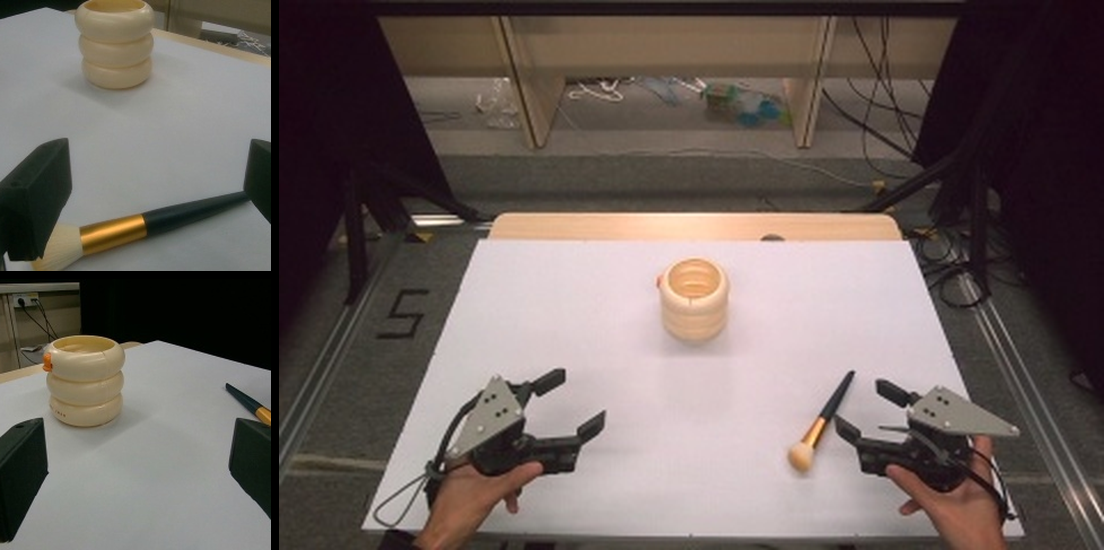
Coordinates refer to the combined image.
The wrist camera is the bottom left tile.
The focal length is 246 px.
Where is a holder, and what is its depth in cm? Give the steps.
Location: (85, 381)
Edges: (47, 381), (122, 381)
Apparent size = 122 - 47 = 75 px
Physical size ≈ 9.6 cm
Depth = focal length × physical size / apparent size = 246 × 9.6 / 75 = 31.5 cm
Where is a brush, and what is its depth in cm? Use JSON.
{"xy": [268, 415], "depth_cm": 34.1}
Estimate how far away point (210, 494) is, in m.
0.24
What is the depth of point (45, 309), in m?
1.68
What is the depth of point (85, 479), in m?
0.25
